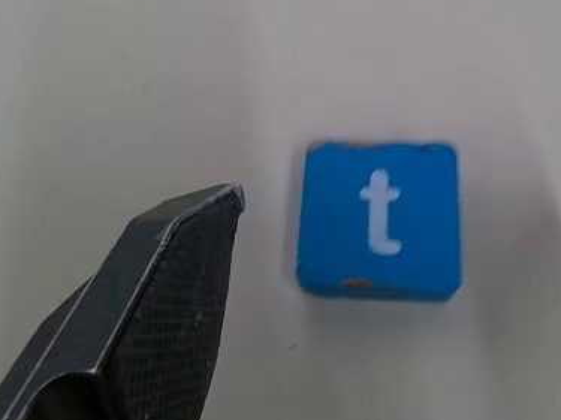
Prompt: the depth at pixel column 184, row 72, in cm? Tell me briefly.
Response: The camera is separated from pixel column 184, row 72 by 13.4cm.

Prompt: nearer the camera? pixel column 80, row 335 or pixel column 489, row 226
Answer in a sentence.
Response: The nearer to the camera, of pixel column 80, row 335 and pixel column 489, row 226, is pixel column 80, row 335.

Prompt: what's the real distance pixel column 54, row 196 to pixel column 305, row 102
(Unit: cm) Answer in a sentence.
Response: The Euclidean distance from pixel column 54, row 196 to pixel column 305, row 102 measures 5.6cm.

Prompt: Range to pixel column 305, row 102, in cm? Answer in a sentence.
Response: The estimated depth of pixel column 305, row 102 from the camera is 12.6cm.

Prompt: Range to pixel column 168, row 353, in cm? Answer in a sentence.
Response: Relative to the camera, pixel column 168, row 353 sits at a depth of 7.2cm.

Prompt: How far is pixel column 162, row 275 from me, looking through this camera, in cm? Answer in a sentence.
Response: Relative to the camera, pixel column 162, row 275 sits at a depth of 7.2cm.

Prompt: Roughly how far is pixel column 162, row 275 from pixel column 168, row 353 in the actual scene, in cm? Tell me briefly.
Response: Straight-line distance, pixel column 162, row 275 to pixel column 168, row 353: 0.9cm.

